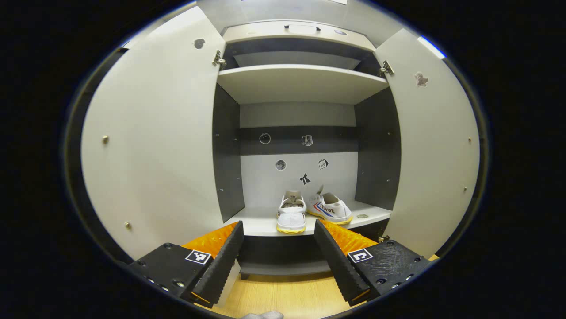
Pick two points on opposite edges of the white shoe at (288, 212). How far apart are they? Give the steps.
Physical size ≈ 5.9 cm
Edges: (277, 212), (305, 212)
Size in the image = 305 − 277 = 28 px
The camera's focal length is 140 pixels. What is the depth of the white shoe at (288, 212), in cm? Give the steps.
Distance = focal length × physical size / size in the image = 140 × 5.9 / 28 = 29.5 cm
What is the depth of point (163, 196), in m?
0.128
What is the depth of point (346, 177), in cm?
55.9
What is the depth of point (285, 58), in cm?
37.0
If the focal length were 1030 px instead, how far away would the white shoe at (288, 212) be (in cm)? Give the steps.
Distance = focal length × physical size / size in the image = 1030 × 5.9 / 28 = 217.0 cm
